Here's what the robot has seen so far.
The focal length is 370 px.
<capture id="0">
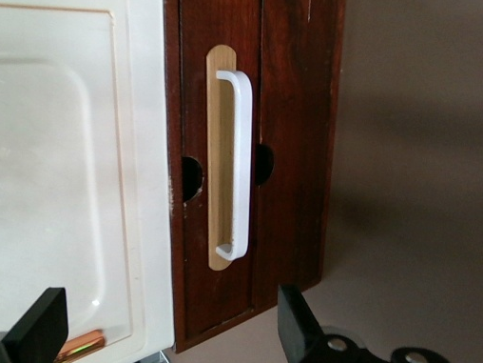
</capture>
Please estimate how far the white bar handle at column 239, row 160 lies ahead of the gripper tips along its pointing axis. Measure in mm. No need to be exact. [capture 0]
150

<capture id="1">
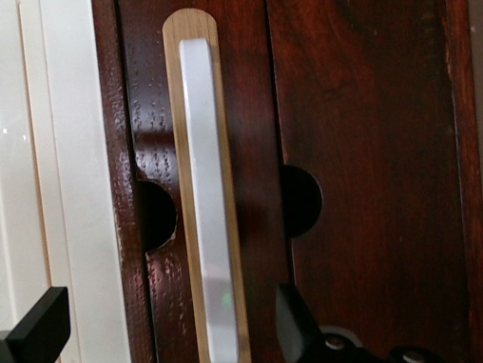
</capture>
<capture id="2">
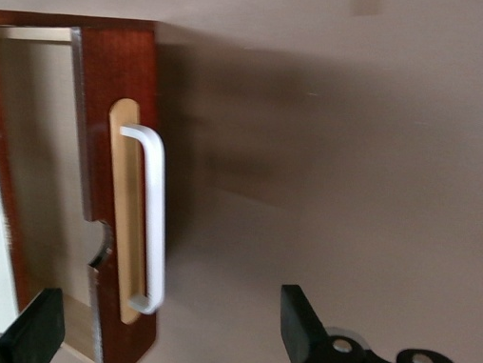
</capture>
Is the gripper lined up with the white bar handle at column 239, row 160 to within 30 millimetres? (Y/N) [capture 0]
N

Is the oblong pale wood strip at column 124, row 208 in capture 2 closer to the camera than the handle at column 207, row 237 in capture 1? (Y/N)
N

